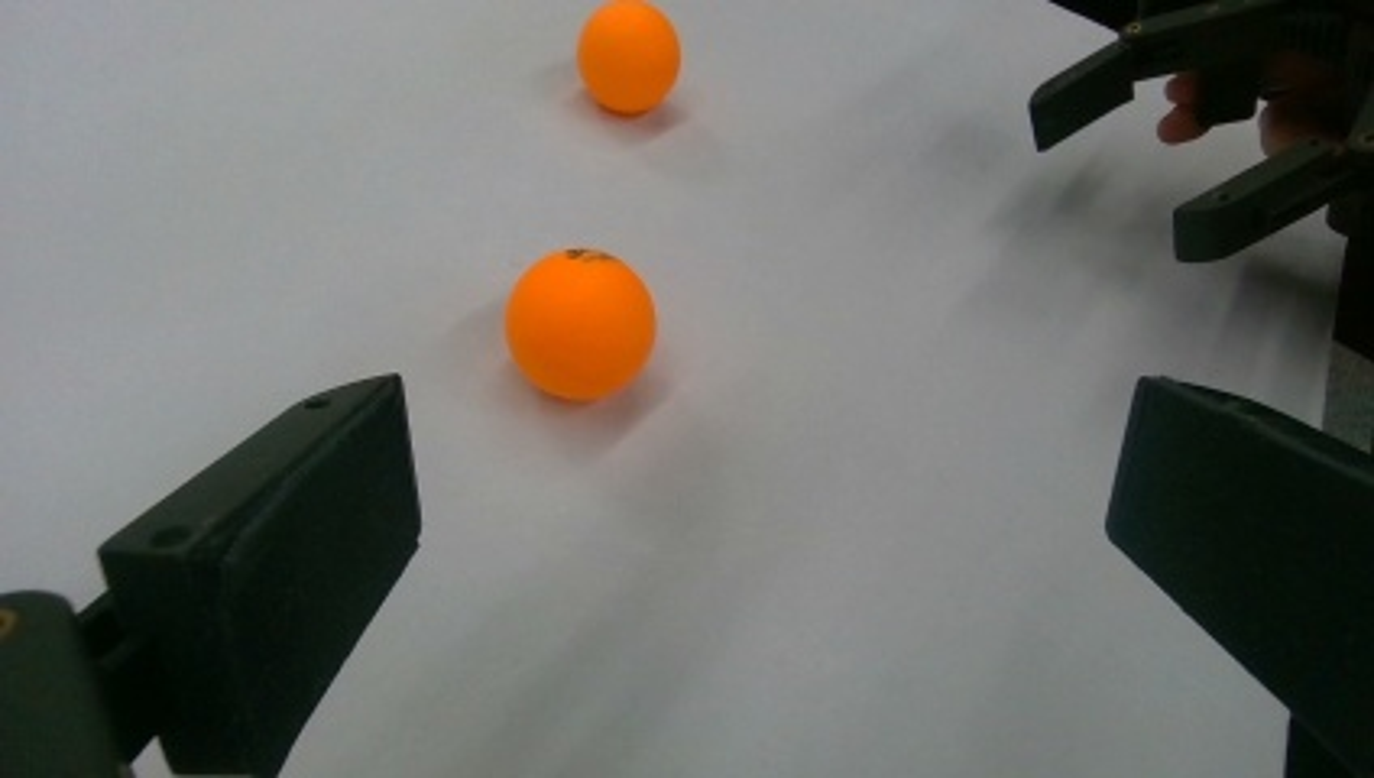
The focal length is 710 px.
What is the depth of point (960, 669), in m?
0.175
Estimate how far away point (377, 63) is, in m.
0.274
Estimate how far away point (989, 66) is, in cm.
36.8
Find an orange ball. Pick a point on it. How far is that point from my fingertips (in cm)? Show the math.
Where the fingertips would meet: pixel (749, 401), depth ≈ 11.2 cm
Orange ball: pixel (578, 306), depth ≈ 17.4 cm
Forward = object depth − fingertip depth = 17.4 − 11.2 = 6.2 cm
Right of the fingertips ≈ -3.7 cm
Down from the fingertips ≈ -2.2 cm
Total distance = √(forward² + right² + down²) = √(6.2² + (-3.7)² + (-2.2)²) = 7.5 cm
